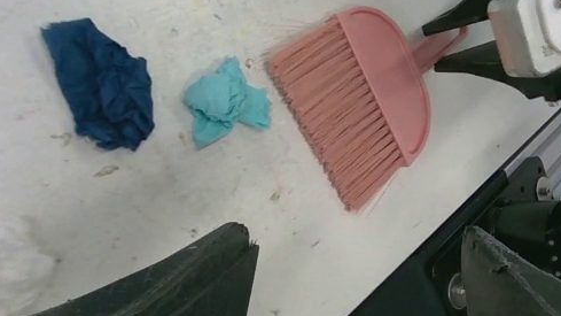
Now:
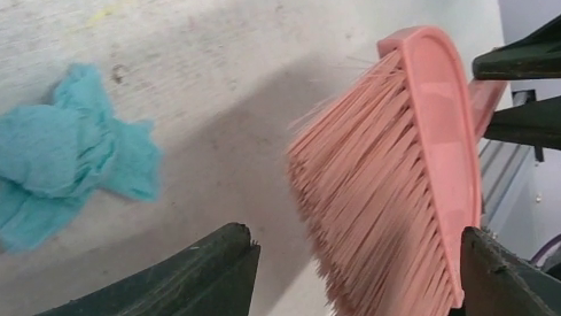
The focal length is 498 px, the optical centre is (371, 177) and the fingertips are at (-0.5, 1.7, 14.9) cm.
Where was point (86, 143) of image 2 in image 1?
[233, 92]
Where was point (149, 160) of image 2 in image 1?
[266, 108]
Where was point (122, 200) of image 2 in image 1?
[251, 127]
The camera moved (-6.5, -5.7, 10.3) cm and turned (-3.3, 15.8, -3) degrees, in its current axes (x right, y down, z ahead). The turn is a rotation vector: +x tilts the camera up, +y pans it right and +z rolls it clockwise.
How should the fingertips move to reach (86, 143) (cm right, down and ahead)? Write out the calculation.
In image 1: (233, 92)
Lens distortion: small
Without the rotation = (233, 92) rotated by (3.3, -15.8, 3) degrees = (72, 37)
Disparity in y = 37 - 143 = -106 px
Pixels from centre = 37 - 177 = -140 px
Depth = (focal length × move down - pixels from centre × move ahead) / disparity = (498 × (-5.7) - (-140) × 10.3) / (-106) = (-2838.6 - (-1442)) / (-106) = -1396.6 / (-106) = 13.2 cm
Right of the camera = (x - centre x) × depth / focal length = (86 - 371) × 13.2 / 498 = -7.6 cm
Down from the camera = (y - centre y) × depth / focal length = (143 - 177) × 13.2 / 498 = -0.9 cm
Offset = (right, down, depth) - fingertips = (-7.6, -0.9, 13.2) - (-0.5, 1.7, 14.9) = (-7.1, -2.6, -1.7) cm
If I closed now, would that point be between the fingertips? no
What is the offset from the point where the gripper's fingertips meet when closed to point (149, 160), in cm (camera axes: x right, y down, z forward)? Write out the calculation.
In image 1: (266, 108)
Lens distortion: small
Without the rotation = (266, 108) rotated by (3.3, -15.8, 3) degrees = (113, 60)
Disparity in y = 60 - 160 = -100 px
Pixels from centre = 60 - 177 = -117 px
Depth = (focal length × move down - pixels from centre × move ahead) / disparity = (498 × (-5.7) - (-117) × 10.3) / (-100) = (-2838.6 - (-1205.1)) / (-100) = -1633.5 / (-100) = 16.3 cm
Right of the camera = (x - centre x) × depth / focal length = (149 - 371) × 16.3 / 498 = -7.3 cm
Down from the camera = (y - centre y) × depth / focal length = (160 - 177) × 16.3 / 498 = -0.6 cm
Offset = (right, down, depth) - fingertips = (-7.3, -0.6, 16.3) - (-0.5, 1.7, 14.9) = (-6.8, -2.3, 1.4) cm
If I closed now, would that point be between the fingertips? no
